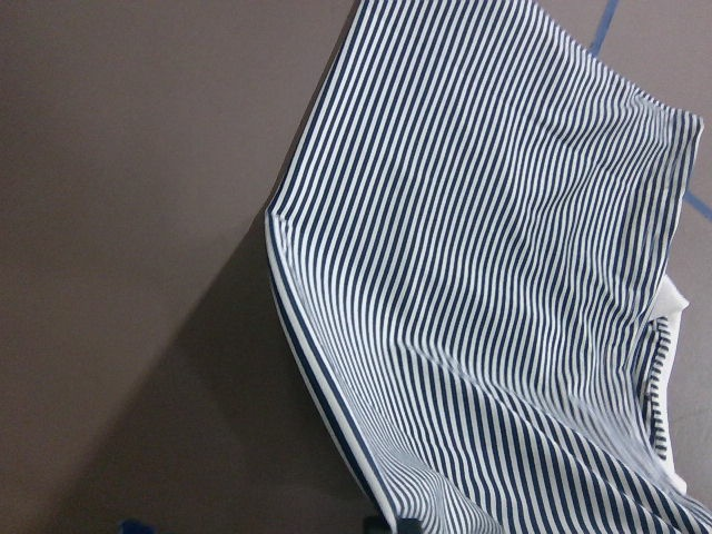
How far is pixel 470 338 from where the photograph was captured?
35.5cm

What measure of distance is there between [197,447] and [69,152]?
172 mm

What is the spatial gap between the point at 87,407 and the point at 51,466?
1.28 inches

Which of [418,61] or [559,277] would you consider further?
[559,277]

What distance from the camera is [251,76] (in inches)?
12.15

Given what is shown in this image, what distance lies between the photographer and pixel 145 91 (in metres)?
0.285

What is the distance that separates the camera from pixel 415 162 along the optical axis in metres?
0.350

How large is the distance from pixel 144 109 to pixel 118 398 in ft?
0.516

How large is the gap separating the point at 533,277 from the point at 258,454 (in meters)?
0.232

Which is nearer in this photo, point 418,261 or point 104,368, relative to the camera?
point 104,368

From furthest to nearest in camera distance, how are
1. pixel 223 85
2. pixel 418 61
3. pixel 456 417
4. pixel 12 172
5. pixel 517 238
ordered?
pixel 517 238 > pixel 418 61 > pixel 456 417 > pixel 223 85 > pixel 12 172

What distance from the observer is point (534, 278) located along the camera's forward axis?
388 mm

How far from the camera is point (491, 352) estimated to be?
0.360 m

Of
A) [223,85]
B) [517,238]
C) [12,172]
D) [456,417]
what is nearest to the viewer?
[12,172]

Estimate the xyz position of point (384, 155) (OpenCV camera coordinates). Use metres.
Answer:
(0.018, -0.075, 0.339)

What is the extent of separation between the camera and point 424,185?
1.154 ft

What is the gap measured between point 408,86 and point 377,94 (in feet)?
0.082

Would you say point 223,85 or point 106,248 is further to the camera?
point 223,85

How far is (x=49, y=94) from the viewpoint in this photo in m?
0.267

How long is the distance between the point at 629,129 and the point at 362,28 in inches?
9.59

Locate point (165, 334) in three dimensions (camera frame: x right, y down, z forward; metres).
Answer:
(-0.105, 0.035, 0.284)

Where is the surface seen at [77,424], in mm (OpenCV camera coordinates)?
(-145, 80, 267)

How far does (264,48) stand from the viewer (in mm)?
313
